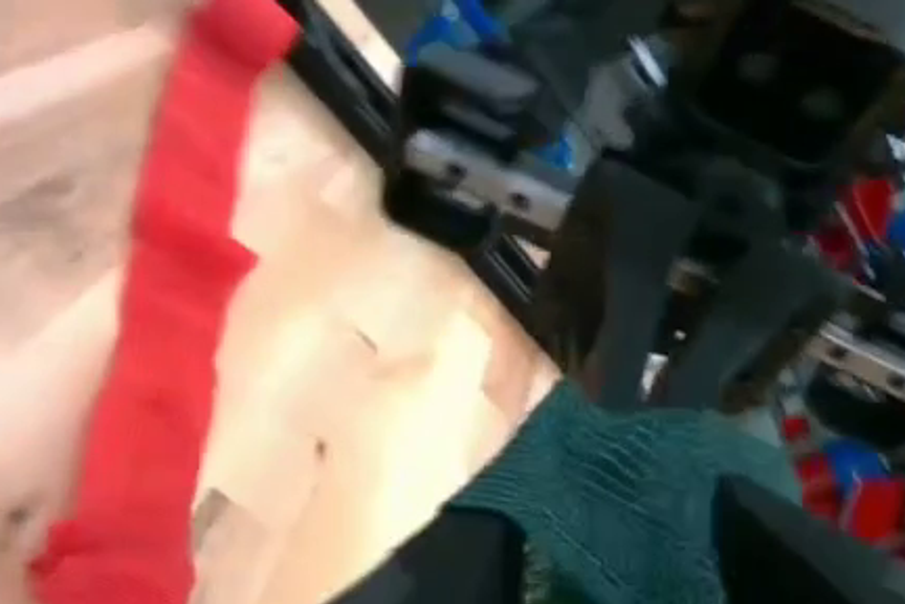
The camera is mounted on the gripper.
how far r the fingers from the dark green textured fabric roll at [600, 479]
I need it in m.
I'd put it at 0.013 metres.
